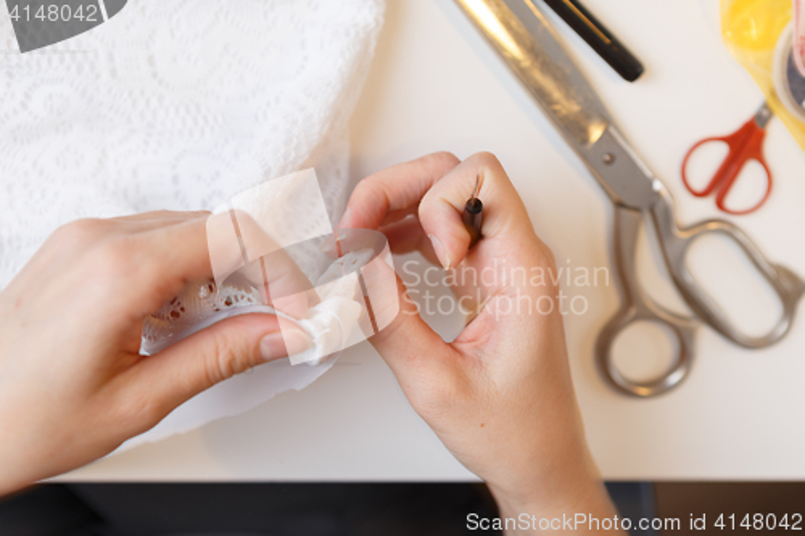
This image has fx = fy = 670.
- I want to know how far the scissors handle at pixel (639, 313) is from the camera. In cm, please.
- Roughly 34.7 centimetres
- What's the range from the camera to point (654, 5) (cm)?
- Roughly 35.0 centimetres
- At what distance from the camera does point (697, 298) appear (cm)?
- Roughly 35.3 centimetres
